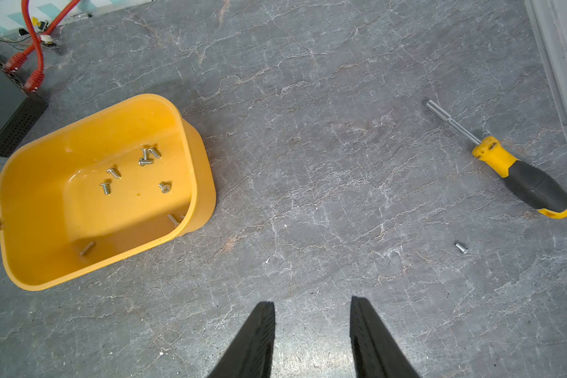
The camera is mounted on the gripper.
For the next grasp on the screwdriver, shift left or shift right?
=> Right, I think.
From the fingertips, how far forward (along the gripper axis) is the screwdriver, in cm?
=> Around 15.8 centimeters to go.
